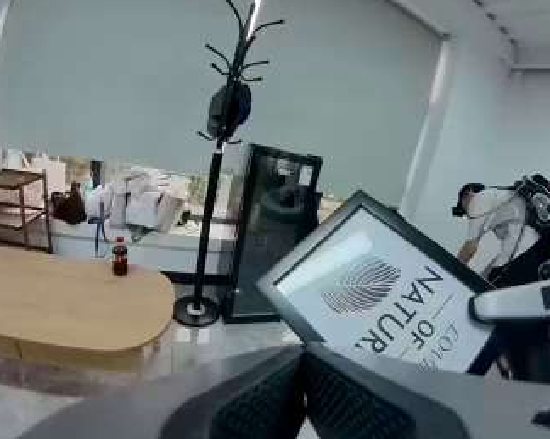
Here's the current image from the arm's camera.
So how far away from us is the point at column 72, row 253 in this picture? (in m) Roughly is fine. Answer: 1.5m
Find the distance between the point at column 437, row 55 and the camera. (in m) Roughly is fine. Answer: 1.9m
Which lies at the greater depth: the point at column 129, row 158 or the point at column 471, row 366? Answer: The point at column 129, row 158
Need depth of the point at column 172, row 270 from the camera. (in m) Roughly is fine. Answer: 1.7m
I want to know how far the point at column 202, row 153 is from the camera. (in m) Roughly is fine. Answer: 1.7m
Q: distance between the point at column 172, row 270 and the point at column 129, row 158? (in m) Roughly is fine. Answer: 0.8m
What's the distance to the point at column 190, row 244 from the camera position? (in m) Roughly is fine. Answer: 1.7m
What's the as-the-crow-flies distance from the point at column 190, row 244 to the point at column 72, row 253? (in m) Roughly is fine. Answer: 0.8m
